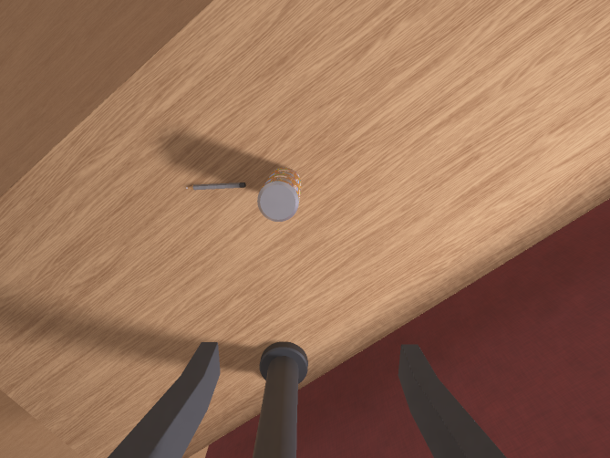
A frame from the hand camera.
Measured in 3D, the distance from the can at x=280, y=195 to the pencil at x=217, y=186 is 16.8 cm.
A string stretched from the spot at pixel x=344, y=419 to the spot at pixel x=2, y=88 would measure 141.6 cm.
Looking through the camera, the spot at pixel x=9, y=19 is about 111.5 cm away.
The distance of the spot at pixel x=217, y=179 from the spot at pixel x=90, y=67 is about 88.3 cm.
As for the can at x=280, y=195 and the pencil at x=217, y=186, the farther away is the pencil.
